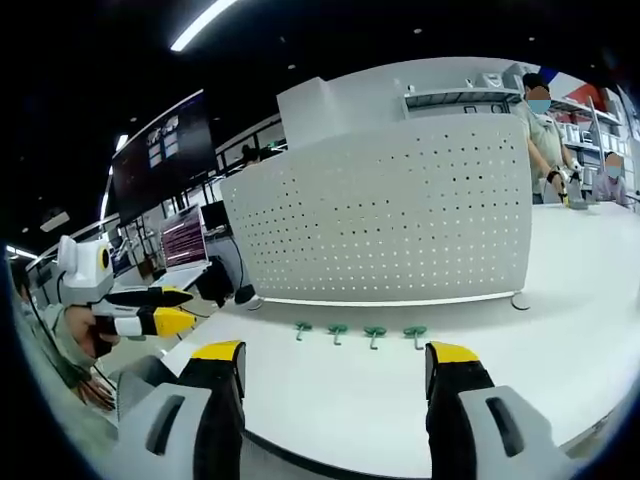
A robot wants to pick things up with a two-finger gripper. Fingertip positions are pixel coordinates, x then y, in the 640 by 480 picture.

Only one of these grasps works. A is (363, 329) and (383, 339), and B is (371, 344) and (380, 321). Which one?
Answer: A

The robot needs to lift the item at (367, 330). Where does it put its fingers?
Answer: [[363, 325], [388, 341]]

